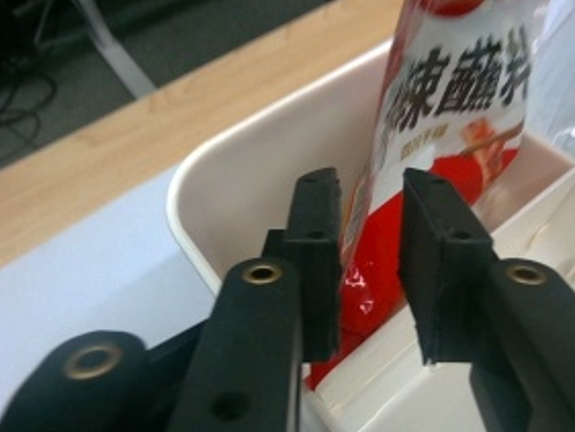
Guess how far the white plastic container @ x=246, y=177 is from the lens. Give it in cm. About 15.0 cm.
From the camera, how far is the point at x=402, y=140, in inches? About 5.4 in.
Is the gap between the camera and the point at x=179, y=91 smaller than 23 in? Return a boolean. True
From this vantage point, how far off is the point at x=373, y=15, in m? About 0.371 m.
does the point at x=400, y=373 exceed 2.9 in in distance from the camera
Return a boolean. True
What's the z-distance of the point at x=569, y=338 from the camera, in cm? About 5.6 cm.
